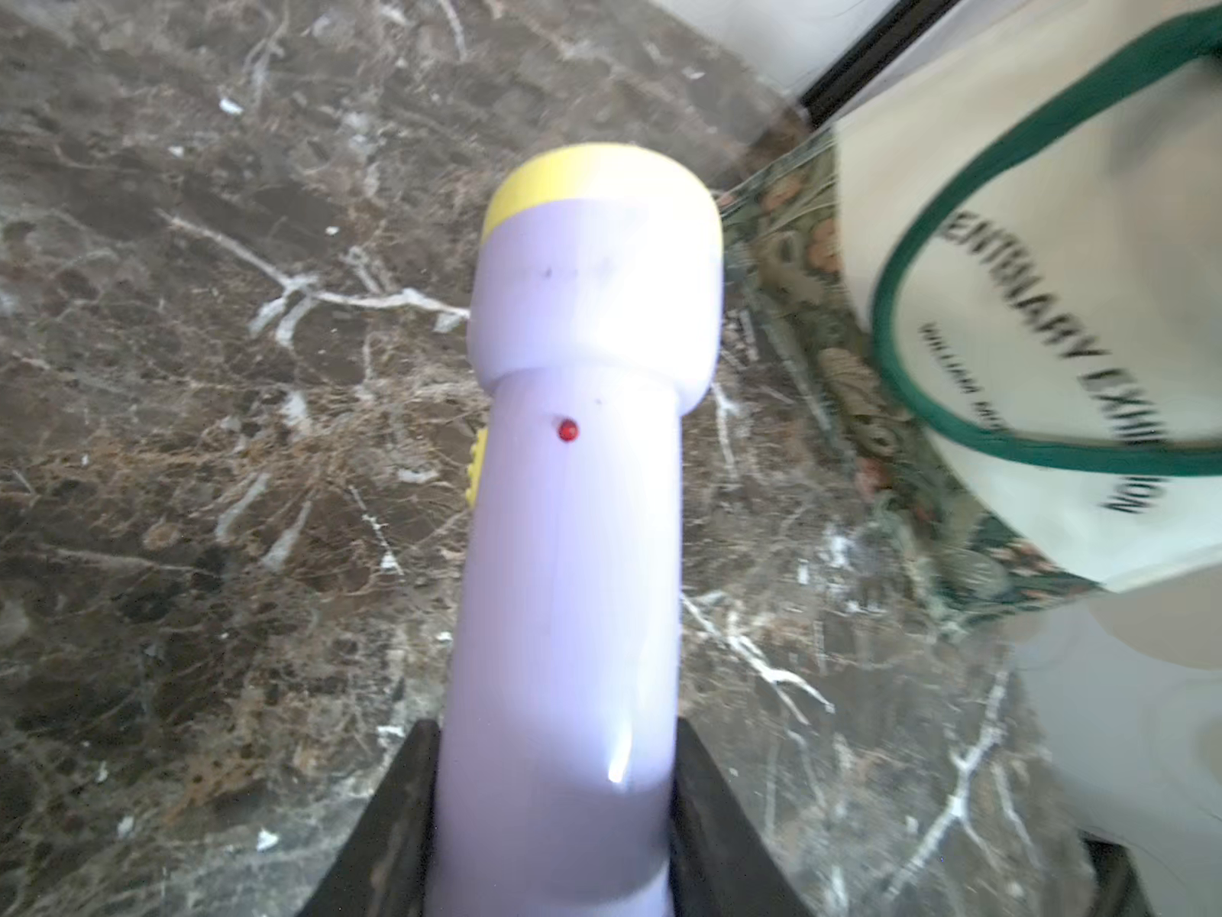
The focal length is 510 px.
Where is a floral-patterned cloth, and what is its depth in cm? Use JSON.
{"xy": [981, 575], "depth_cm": 33.7}
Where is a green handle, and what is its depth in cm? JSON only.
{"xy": [1113, 81], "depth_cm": 18.9}
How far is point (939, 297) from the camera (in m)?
0.25
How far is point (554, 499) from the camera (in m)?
0.07
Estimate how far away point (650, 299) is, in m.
0.08
